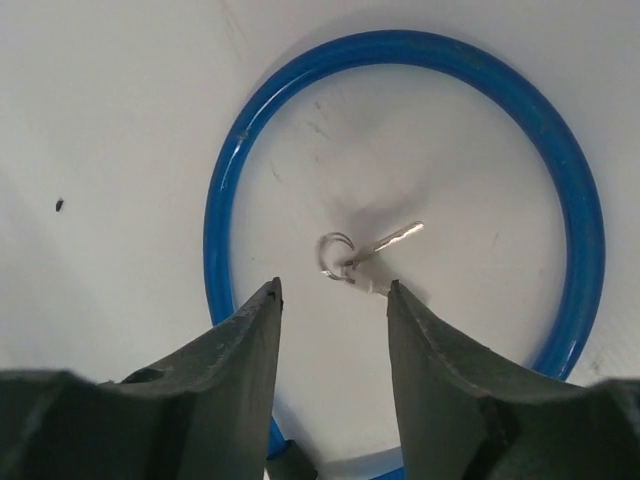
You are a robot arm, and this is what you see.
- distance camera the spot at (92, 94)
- roughly 25.5 cm
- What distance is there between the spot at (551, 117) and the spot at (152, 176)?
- roughly 20.1 cm
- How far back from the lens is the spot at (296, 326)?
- roughly 22.2 cm
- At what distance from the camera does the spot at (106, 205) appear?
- roughly 27.1 cm
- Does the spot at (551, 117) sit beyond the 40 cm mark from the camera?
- nope
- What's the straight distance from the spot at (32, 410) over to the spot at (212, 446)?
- roughly 3.4 cm
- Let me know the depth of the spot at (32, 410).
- roughly 3.3 cm
